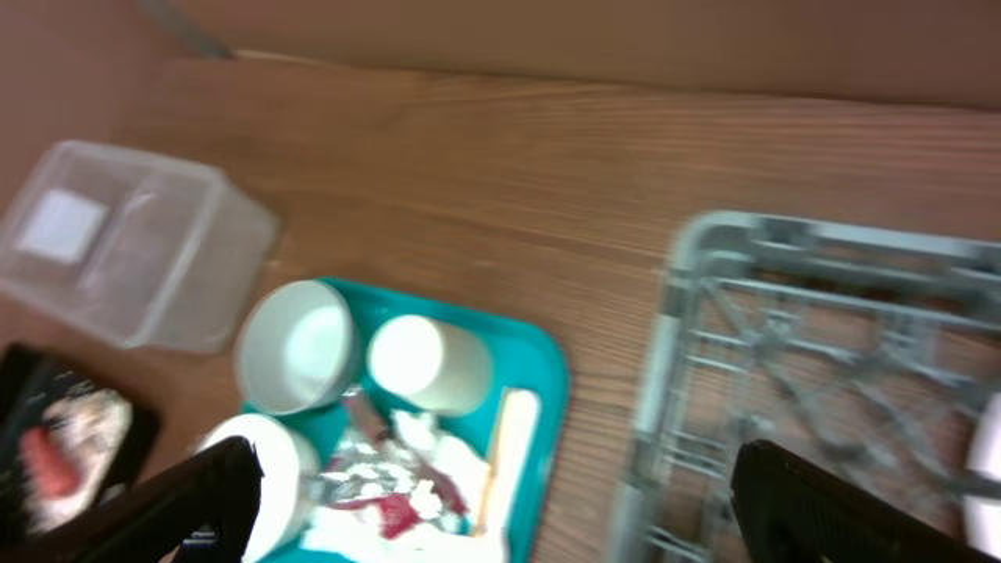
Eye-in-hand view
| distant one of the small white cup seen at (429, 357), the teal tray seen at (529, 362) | the teal tray |
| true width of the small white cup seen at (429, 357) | 62 mm |
